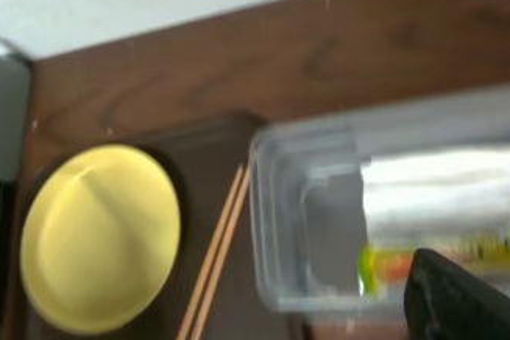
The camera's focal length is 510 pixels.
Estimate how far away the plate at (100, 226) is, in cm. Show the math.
Actual size ≈ 18.9 cm
Edge pixels: (100, 147), (100, 332)
Size in pixels = 332 - 147 = 185 px
Depth = focal length × actual size / size in pixels = 510 × 18.9 / 185 = 52.1 cm
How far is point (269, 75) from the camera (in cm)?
53.3
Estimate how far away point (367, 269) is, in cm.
39.8
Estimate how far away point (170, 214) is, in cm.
50.4
